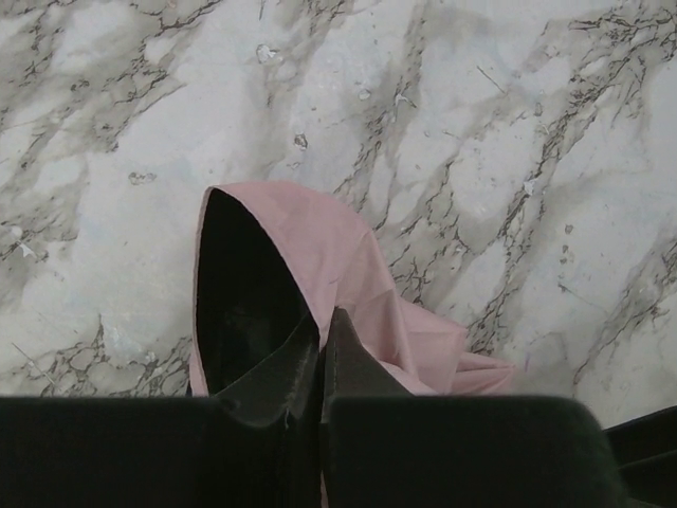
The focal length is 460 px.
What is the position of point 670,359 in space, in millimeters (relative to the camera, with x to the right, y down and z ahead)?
(221, 70, 296)

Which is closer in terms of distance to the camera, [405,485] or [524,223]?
[405,485]

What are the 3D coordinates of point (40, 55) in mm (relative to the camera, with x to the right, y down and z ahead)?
(-134, -89, 208)

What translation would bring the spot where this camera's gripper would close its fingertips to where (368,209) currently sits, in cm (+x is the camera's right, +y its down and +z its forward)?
(2.0, -4.4, 9.6)

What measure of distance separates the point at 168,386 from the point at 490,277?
0.606 ft

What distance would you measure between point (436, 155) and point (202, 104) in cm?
12.3

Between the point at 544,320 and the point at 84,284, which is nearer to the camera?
the point at 84,284

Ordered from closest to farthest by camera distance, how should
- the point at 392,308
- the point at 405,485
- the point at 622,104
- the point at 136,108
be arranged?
the point at 405,485 < the point at 392,308 < the point at 136,108 < the point at 622,104

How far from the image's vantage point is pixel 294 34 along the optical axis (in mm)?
229

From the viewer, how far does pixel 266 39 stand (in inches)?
8.91

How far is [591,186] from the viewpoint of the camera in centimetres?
27.1

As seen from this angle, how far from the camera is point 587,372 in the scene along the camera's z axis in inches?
11.17

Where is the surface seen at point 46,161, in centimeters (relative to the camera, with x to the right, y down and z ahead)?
(-13.4, -4.3, 21.3)

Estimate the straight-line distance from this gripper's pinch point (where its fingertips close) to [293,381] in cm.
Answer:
6.3

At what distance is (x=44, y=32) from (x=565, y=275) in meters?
0.299

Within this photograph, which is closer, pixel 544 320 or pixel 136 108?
pixel 136 108

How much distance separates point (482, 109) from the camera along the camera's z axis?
25.2 centimetres

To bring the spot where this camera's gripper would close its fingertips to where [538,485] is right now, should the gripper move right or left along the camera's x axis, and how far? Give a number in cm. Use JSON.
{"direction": "right", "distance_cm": 1.7}

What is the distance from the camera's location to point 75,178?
216 mm

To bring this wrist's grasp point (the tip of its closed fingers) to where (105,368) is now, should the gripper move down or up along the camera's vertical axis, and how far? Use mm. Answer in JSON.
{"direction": "down", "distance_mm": 36}

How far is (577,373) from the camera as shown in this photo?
0.926 feet

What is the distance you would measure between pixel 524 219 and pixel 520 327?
2.54 inches

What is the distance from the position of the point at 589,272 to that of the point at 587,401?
8.4 cm

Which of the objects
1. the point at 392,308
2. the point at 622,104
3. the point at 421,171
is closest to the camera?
the point at 392,308

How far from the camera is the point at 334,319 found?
130 millimetres

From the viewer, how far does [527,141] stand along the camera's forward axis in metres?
0.259

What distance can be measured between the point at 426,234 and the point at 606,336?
14.0 centimetres
